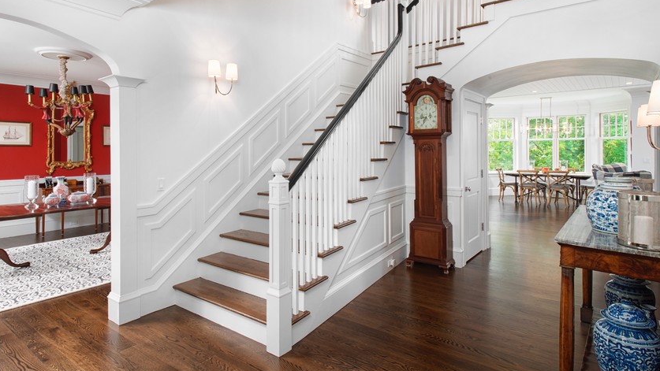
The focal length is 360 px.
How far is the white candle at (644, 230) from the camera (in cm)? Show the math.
Endpoints: (642, 215), (642, 245)
Real span ≈ 14.8 cm
Apparent span = 245 - 215 = 30 px
Distance = focal length * real span / apparent span = 360 * 14.8 / 30 = 177.6 cm
